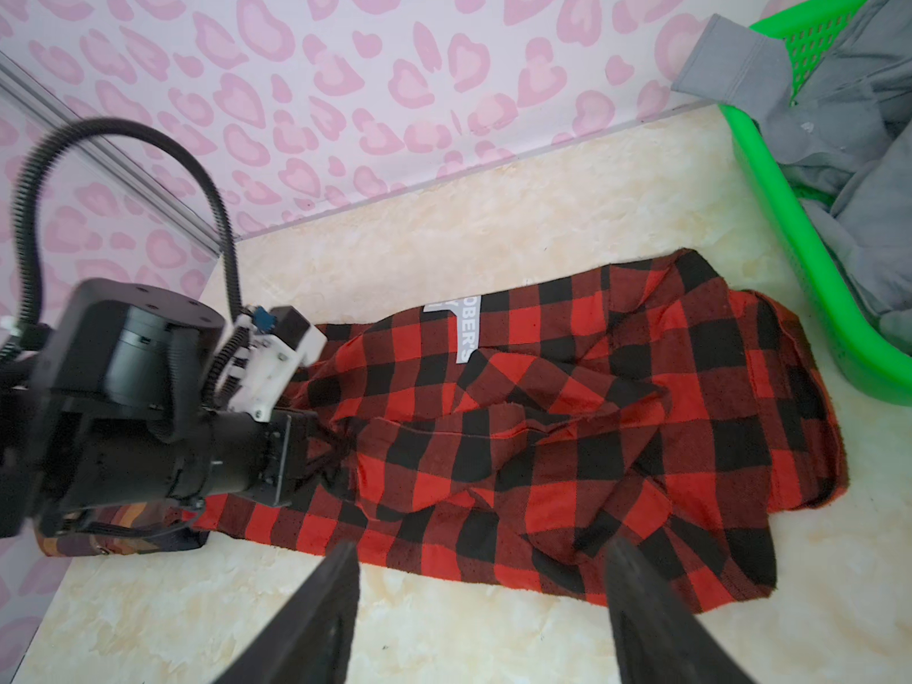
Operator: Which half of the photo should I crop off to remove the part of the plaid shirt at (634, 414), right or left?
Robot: right
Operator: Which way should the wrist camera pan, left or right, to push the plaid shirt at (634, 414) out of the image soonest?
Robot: left
